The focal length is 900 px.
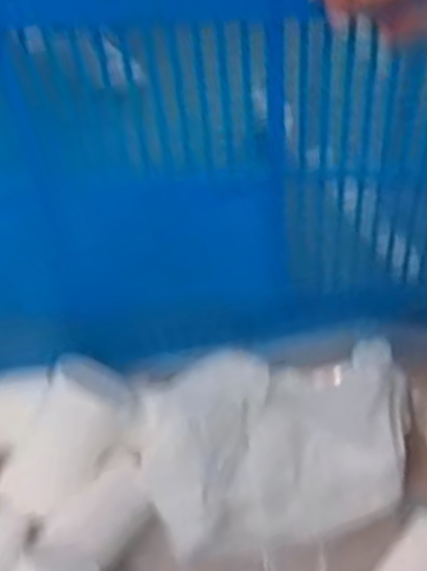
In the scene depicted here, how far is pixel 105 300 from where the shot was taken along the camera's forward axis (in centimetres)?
78.4

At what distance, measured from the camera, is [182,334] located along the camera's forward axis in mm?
821

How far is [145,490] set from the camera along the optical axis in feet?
2.60

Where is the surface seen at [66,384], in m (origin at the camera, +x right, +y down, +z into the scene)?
(-0.126, 0.085, 0.805)

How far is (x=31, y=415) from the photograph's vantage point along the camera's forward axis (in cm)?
81.0

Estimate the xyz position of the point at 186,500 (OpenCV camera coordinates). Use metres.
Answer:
(-0.022, 0.182, 0.780)

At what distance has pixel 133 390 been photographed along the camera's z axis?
800 millimetres

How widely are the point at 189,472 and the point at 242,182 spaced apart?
0.865 ft

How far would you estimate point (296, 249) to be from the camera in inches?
28.61

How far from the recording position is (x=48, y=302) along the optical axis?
0.78 m

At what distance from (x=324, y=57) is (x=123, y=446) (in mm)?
405

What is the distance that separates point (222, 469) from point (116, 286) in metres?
0.18

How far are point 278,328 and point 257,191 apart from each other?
18.7 centimetres

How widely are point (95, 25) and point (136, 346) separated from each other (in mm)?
367

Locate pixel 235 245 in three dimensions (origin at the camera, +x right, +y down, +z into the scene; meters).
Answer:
(0.018, -0.033, 0.730)

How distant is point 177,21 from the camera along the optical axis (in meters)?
0.53

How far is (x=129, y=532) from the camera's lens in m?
0.81

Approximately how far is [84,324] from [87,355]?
0.100 ft
